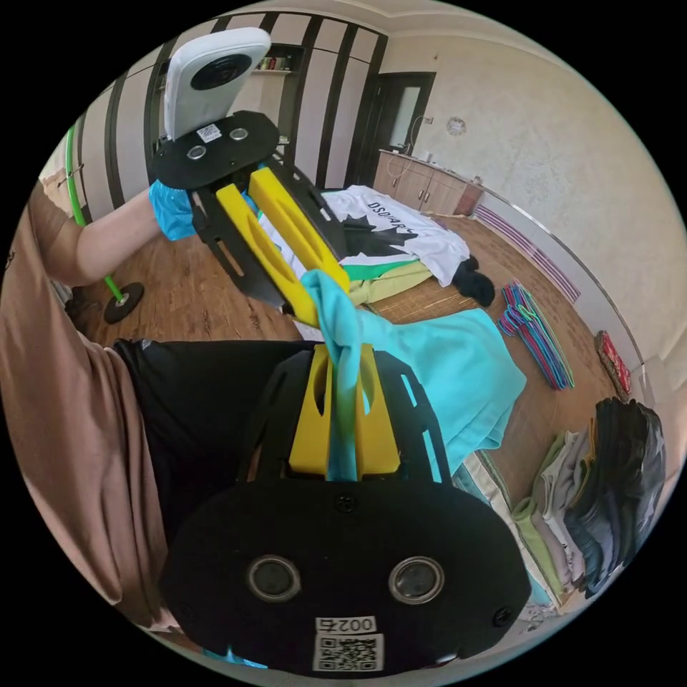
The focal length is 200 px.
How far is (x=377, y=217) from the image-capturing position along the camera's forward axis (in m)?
0.772

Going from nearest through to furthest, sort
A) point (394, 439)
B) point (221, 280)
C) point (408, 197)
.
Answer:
point (394, 439) < point (221, 280) < point (408, 197)

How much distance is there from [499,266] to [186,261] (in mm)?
2639

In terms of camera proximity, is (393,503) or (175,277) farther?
(175,277)

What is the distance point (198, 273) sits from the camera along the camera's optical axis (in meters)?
1.424

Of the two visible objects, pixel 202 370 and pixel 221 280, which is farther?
pixel 221 280

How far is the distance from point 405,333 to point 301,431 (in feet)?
1.334

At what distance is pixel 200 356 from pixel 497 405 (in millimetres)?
633

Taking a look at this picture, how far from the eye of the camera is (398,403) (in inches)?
3.20

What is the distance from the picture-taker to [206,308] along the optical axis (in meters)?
1.237

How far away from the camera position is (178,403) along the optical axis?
222 millimetres

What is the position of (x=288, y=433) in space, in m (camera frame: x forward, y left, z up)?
(0.068, 0.021, -0.031)

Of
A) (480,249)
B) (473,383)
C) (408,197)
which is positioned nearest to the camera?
(473,383)

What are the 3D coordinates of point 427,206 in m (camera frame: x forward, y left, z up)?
(1.802, -0.899, 1.561)

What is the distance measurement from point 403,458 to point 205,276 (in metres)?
1.935

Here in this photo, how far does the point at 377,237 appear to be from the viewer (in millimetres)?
630

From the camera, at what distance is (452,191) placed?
1510 mm

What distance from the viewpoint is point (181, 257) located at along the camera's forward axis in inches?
60.01

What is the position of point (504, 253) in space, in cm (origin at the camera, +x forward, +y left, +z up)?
(126.8, -132.5, 78.7)

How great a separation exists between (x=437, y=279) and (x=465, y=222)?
1.457m

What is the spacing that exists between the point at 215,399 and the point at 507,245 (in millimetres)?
2469

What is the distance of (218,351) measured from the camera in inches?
11.57

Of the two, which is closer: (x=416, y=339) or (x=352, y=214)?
(x=416, y=339)
